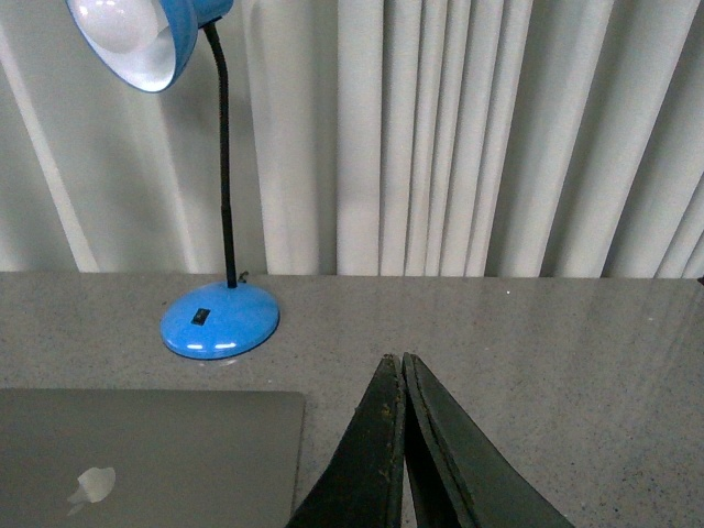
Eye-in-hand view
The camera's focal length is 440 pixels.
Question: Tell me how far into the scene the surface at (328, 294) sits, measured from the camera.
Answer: Around 23.5 in

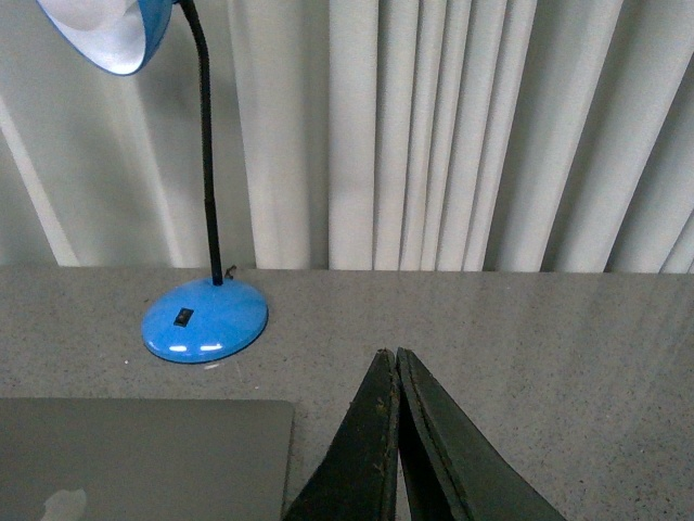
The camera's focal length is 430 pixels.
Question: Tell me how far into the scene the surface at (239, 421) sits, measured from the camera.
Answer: Around 14.8 in

